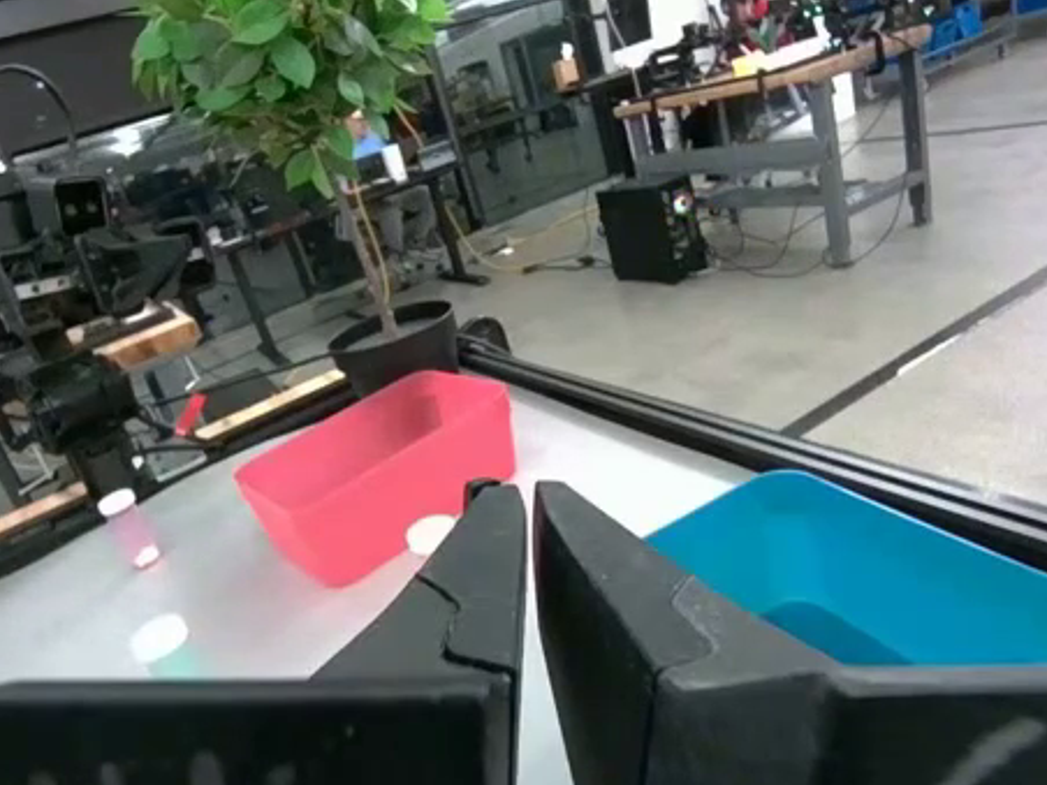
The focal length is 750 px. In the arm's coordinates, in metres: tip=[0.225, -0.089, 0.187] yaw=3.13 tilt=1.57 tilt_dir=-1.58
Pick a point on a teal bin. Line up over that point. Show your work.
Teal bin: pixel (892, 593)
Spot straight below the gripper: below the picture
Offset right in the picture ≈ 0.122 m
Offset up in the picture ≈ 0.162 m
Picture right, in the arm's axes = (cos(yaw), sin(yaw)) = (cos(3.13), sin(3.13)) = (-1.000, 0.012)
Picture up, in the arm's axes = (-sin(yaw), cos(yaw)) = (-0.012, -1.000)
Move = offset right · picture right + offset up · picture up = 0.122 · (-1.000, 0.012) + 0.162 · (-0.012, -1.000) = (-0.124, -0.161) m
Goal = tip + move = (0.225, -0.089) + (-0.124, -0.161) = (0.101, -0.250) m
Distance to move = √((-0.124)² + (-0.161)²) = 0.203 m
Lined up to begin with (within 0.02 m)? 0.203 ≥ 0.02, so no
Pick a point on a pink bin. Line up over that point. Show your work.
Pink bin: pixel (413, 464)
Spot straight below the gripper: below the picture
Offset right in the picture ≈ -0.090 m
Offset up in the picture ≈ 0.349 m
Picture right, in the arm's axes = (cos(yaw), sin(yaw)) = (cos(3.13), sin(3.13)) = (-1.000, 0.012)
Picture up, in the arm's axes = (-sin(yaw), cos(yaw)) = (-0.012, -1.000)
Move = offset right · picture right + offset up · picture up = -0.090 · (-1.000, 0.012) + 0.349 · (-0.012, -1.000) = (0.086, -0.350) m
Goal = tip + move = (0.225, -0.089) + (0.086, -0.350) = (0.311, -0.439) m
Distance to move = √(0.086² + (-0.350)²) = 0.360 m
Lined up to begin with (within 0.02 m)? 0.360 ≥ 0.02, so no
